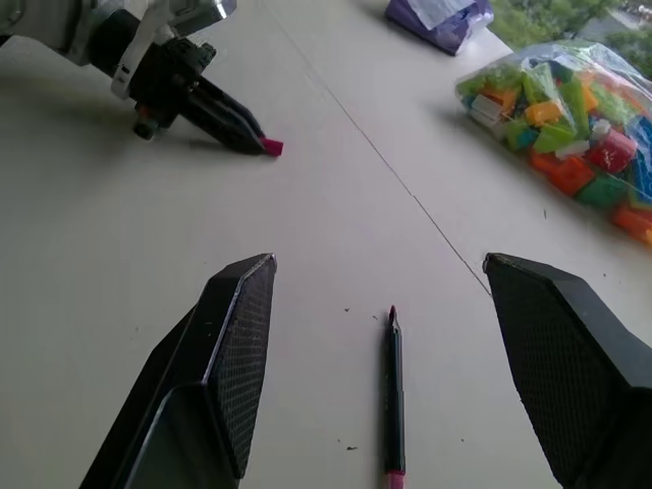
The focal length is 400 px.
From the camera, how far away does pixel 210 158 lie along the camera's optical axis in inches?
12.26

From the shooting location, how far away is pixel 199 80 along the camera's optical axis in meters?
0.30

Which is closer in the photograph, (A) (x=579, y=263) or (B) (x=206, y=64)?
(B) (x=206, y=64)

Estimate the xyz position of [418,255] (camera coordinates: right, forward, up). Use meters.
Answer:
(0.077, 0.318, -0.009)

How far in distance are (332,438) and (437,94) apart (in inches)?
17.34

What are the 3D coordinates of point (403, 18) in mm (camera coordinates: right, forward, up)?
(126, 603, 341)

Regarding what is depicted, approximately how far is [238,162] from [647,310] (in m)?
0.39

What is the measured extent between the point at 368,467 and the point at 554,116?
1.318ft

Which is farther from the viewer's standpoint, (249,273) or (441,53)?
(441,53)

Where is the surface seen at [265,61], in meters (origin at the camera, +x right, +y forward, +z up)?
(-0.059, 0.429, 0.196)

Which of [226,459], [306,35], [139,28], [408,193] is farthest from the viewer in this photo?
[306,35]

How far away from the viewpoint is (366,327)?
0.853ft

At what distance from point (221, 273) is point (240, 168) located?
9.70 inches

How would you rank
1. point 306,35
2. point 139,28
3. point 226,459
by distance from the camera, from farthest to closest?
point 306,35 > point 139,28 > point 226,459

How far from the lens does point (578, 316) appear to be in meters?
0.07

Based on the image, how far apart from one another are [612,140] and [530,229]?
0.409ft

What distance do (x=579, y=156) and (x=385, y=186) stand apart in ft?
0.73

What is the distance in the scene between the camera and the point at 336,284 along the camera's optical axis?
275 millimetres

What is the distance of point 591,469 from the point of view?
0.206 ft

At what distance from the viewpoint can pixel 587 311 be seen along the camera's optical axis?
68 millimetres

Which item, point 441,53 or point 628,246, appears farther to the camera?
point 441,53

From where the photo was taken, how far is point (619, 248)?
410 mm

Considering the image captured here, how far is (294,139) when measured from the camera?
1.181 feet
